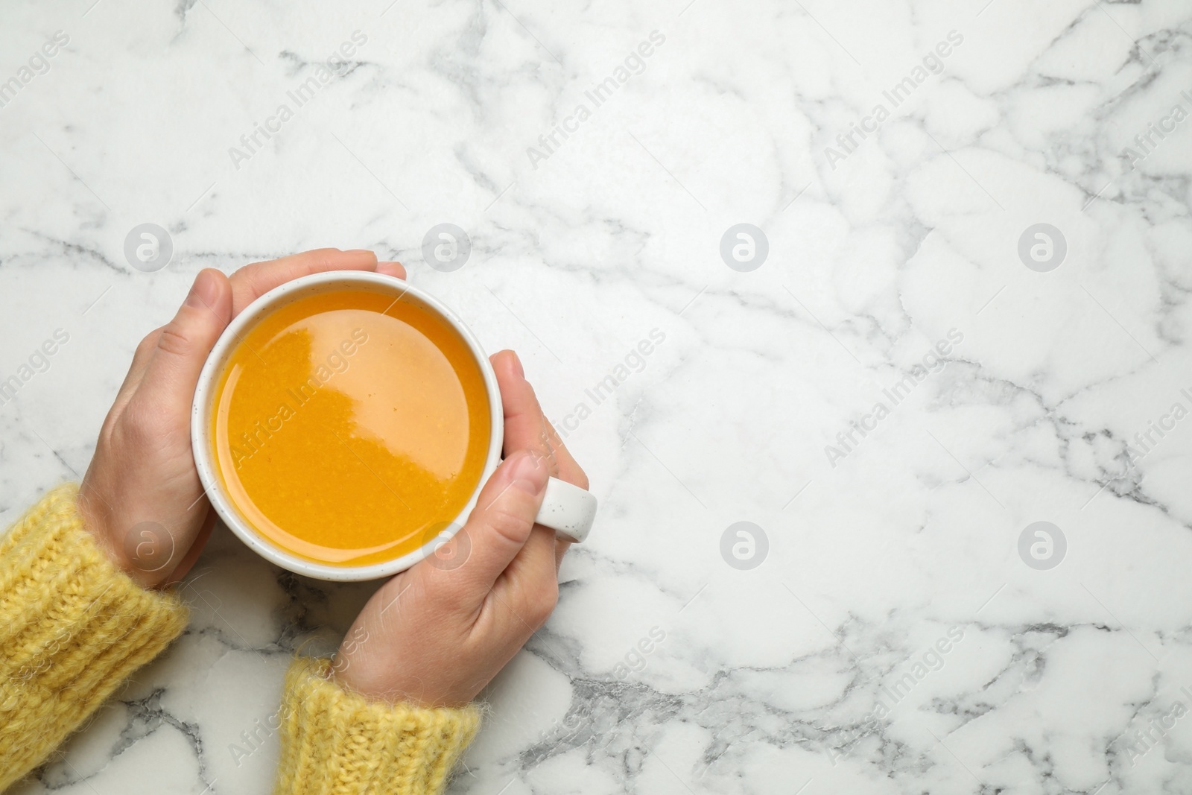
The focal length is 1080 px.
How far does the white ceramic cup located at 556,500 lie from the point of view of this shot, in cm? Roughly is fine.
~38 centimetres
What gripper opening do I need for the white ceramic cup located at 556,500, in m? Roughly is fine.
~0.11 metres
